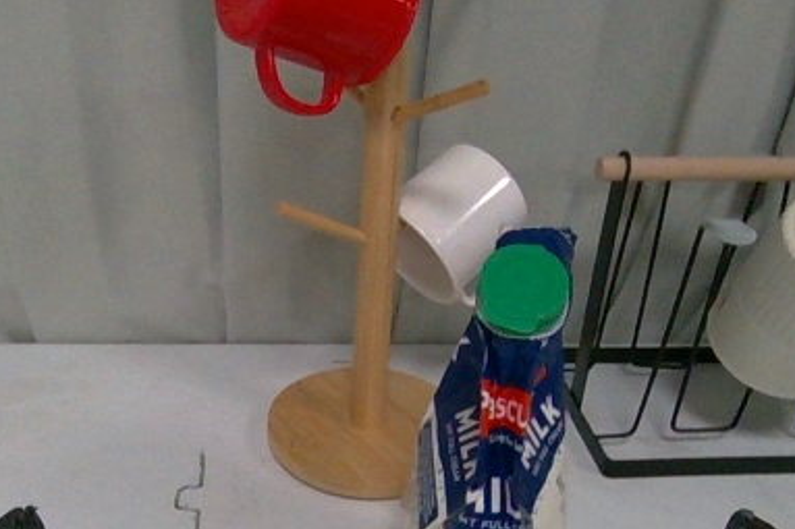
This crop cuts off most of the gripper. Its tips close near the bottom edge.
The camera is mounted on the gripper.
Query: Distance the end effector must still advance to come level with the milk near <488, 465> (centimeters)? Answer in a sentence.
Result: To be level with the milk near <488, 465>, the gripper must still advance 15.6 centimeters.
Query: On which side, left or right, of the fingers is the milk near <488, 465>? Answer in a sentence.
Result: Relative to the end effector, the milk near <488, 465> falls on the right.
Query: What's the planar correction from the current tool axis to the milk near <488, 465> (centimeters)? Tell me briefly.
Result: It's 6.2 centimeters to the right and 11.6 centimeters down.
